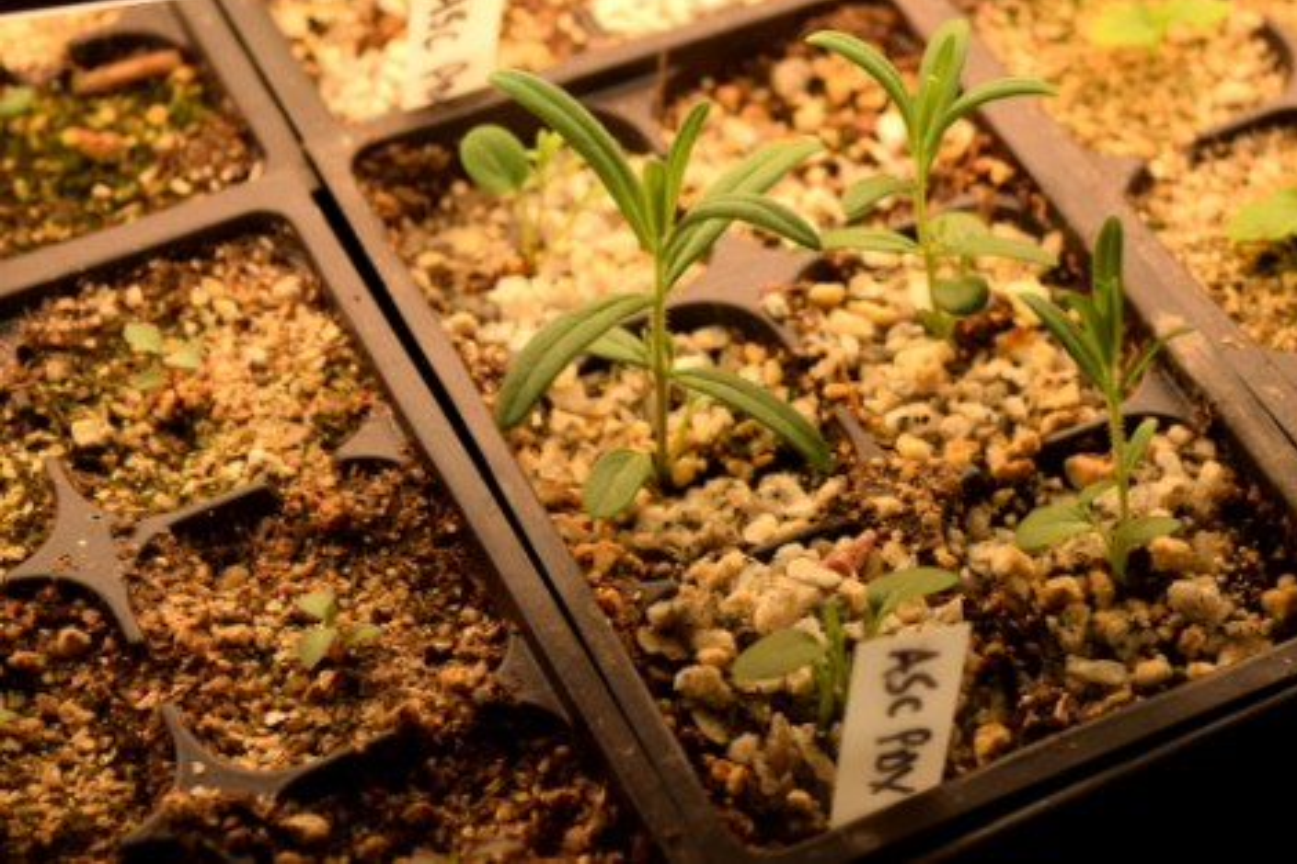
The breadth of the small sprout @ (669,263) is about 64 mm.
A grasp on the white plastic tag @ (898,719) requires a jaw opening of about 17 mm.
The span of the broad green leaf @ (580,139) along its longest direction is 35 mm.
